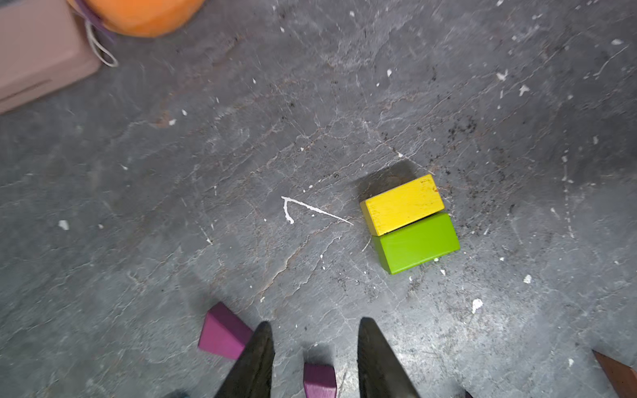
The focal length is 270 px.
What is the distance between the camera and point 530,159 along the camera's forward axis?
25.4cm

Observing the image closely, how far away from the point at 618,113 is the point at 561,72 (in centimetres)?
6.4

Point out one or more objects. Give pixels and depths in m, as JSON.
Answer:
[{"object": "purple wedge", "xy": [319, 394], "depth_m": 0.207}]

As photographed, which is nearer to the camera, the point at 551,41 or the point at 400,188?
the point at 400,188

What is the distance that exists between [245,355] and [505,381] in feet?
0.858

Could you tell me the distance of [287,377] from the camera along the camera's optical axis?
235 millimetres

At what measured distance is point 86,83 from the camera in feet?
0.831

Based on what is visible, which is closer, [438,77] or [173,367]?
[173,367]

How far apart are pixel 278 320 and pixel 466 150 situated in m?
0.224

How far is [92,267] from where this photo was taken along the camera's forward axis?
0.785 feet

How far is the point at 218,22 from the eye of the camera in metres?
0.261

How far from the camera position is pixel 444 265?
245 millimetres

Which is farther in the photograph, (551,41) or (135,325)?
(551,41)

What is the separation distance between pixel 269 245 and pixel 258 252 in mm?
12

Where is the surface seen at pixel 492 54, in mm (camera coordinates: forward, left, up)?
(262, -171, 133)

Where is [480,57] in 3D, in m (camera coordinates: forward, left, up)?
(0.262, -0.159, 0.131)

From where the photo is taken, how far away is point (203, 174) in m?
0.248

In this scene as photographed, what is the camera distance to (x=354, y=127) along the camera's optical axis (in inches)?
9.98
